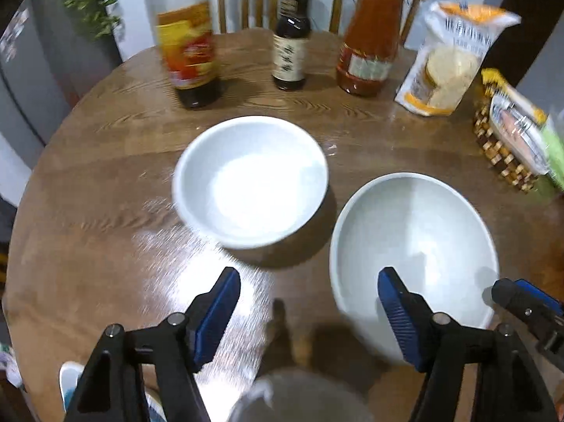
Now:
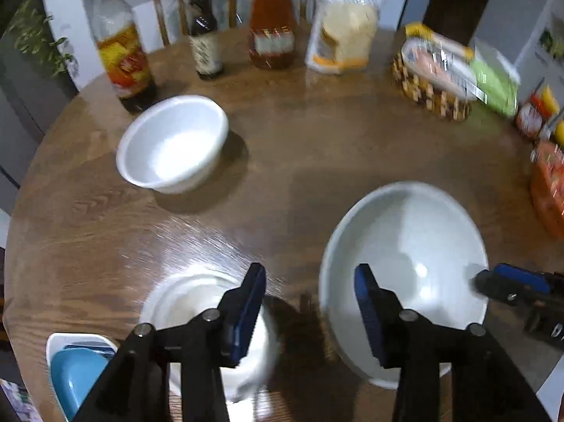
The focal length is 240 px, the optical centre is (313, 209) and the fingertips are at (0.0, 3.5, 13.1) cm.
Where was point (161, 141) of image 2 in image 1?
[232, 162]
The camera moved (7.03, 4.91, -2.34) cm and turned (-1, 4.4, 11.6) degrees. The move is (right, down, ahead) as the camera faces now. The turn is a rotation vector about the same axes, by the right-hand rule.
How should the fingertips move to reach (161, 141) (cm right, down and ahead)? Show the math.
Same point in image 1: (232, 162)
Lens distortion: too large to triangulate
Depth ≈ 22.0 cm
Right of the camera ≈ -16.9 cm
Down from the camera ≈ -7.6 cm
From the fingertips = (right, down, depth) - fingertips = (-16.9, -7.6, 22.0) - (0.0, 3.5, 13.1) = (-16.9, -11.1, 8.9) cm
Is that point where the fingertips would close? no
